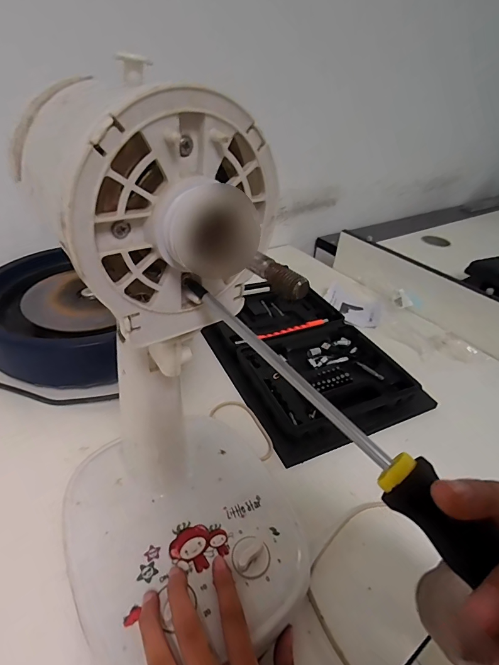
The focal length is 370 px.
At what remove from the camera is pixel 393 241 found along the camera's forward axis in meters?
1.063

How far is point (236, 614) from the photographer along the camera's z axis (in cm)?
26.0

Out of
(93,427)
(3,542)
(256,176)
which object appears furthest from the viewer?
(93,427)

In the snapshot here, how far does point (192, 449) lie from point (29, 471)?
0.185 meters

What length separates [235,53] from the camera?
2.771 ft

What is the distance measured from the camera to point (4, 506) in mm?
369

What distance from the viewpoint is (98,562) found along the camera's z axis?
0.288m

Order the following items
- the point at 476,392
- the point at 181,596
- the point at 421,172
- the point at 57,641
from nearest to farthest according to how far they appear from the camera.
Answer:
1. the point at 181,596
2. the point at 57,641
3. the point at 476,392
4. the point at 421,172

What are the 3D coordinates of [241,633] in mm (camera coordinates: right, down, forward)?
(-6, 207, 251)

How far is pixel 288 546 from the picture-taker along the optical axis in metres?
0.310

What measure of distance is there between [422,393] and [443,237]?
67.3 cm

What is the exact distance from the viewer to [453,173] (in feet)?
3.885

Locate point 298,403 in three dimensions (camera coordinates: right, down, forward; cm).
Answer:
(6.1, 9.0, 46.1)

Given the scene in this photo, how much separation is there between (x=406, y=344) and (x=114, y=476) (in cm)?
50.2

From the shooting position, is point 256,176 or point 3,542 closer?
point 256,176

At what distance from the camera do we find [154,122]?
13.4 cm

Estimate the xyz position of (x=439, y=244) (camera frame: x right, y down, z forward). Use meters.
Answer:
(0.538, -0.248, 1.036)

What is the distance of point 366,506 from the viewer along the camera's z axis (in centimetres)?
38.0

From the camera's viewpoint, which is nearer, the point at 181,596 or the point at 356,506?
the point at 181,596

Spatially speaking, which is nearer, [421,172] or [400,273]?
[400,273]

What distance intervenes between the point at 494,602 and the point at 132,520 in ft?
0.925

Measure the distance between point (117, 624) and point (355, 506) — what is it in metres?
0.249

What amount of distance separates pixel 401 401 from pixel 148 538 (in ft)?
1.134
